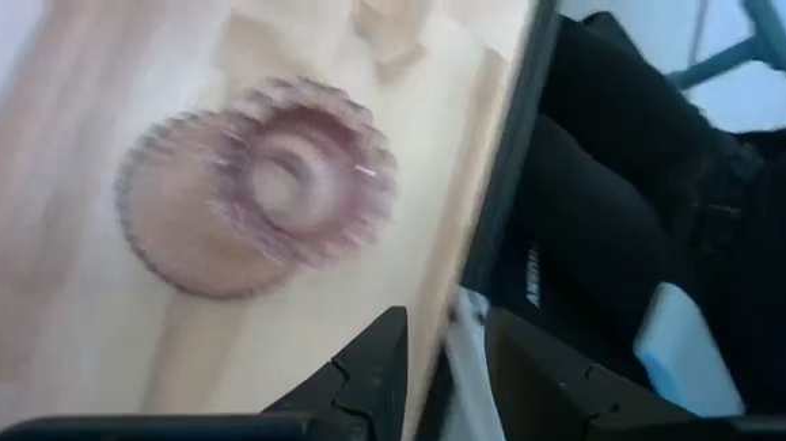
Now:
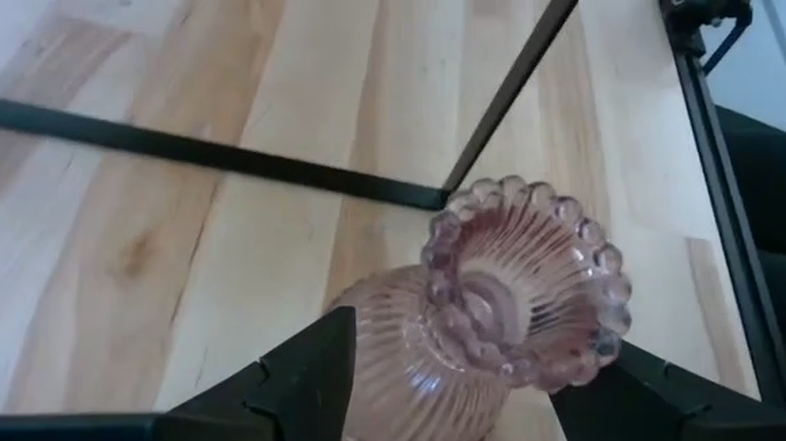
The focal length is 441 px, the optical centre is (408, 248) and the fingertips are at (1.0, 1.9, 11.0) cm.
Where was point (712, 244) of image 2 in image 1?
[506, 64]
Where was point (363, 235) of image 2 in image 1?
out of view
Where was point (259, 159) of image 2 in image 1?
out of view
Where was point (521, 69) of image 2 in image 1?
out of view
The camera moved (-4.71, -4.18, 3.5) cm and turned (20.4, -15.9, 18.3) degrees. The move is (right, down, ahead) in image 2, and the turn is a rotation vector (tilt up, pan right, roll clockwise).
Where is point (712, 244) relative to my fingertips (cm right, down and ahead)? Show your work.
Match in image 1: (506, 64)
Lens distortion: small
Corrected for the turn = (506, 64) rotated by (-20.4, 15.9, -18.3) degrees = (589, 181)
Disparity in x = 589 - 712 = -123 px
Pixels from centre = 589 - 408 = 181 px
Depth = (focal length · move right - pixels from centre · move ahead) / disparity = (441 · (-4.71) - 181 · 3.5) / (-123) = (-2077.11 - 633.5) / (-123) = -2710.61 / (-123) = 22.0 cm
Right of the camera = (x - centre x) · depth / focal length = (712 - 408) · 22.0 / 441 = 15.2 cm
Down from the camera = (y - centre y) · depth / focal length = (244 - 248) · 22.0 / 441 = -0.2 cm
Offset = (right, down, depth) - fingertips = (15.2, -0.2, 22.0) - (1.0, 1.9, 11.0) = (14.2, -2.1, 11.0) cm
Between the fingers? no
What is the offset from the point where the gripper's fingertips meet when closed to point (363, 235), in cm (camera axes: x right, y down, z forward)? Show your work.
Match in image 1: out of view, so can't triangulate
Depth by eye ≈ 17.3 cm
Right of the camera = (x - centre x) · depth / focal length = (363 - 408) · 17.3 / 441 = -1.8 cm
Down from the camera = (y - centre y) · depth / focal length = (235 - 248) · 17.3 / 441 = -0.5 cm
Offset = (right, down, depth) - fingertips = (-1.8, -0.5, 17.3) - (1.0, 1.9, 11.0) = (-2.8, -2.4, 6.3) cm
Between the fingers? no
